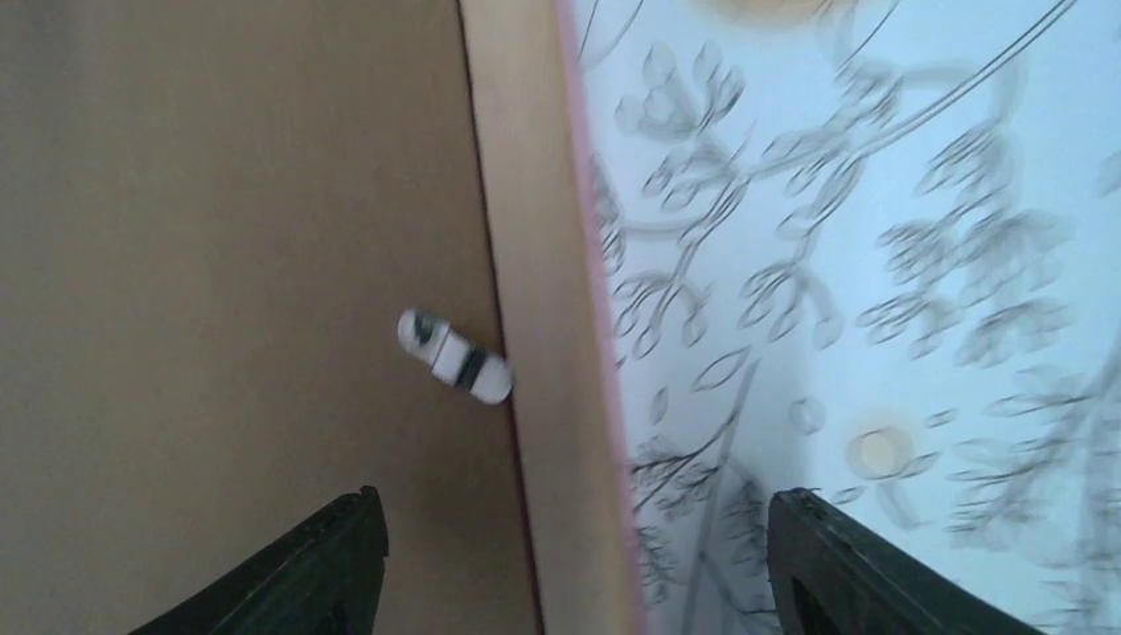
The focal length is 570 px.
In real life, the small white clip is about 2.5 cm long.
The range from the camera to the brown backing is 11.6 cm.
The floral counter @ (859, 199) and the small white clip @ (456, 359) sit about 7.6 cm from each other.
